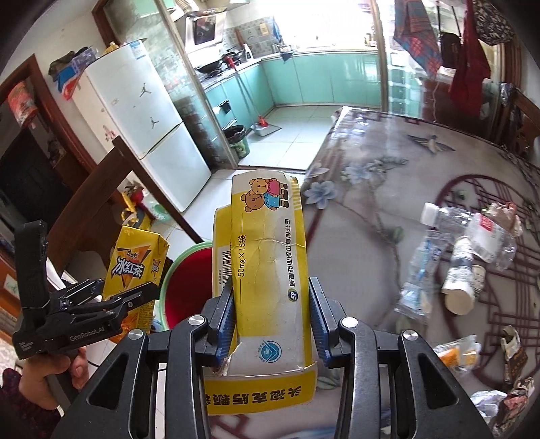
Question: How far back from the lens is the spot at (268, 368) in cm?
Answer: 8 centimetres

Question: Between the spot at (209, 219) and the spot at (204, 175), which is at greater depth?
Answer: the spot at (204, 175)

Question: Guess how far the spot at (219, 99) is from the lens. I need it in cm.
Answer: 166 centimetres

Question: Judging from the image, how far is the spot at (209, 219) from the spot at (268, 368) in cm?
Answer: 149 centimetres

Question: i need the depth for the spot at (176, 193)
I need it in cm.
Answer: 154 centimetres

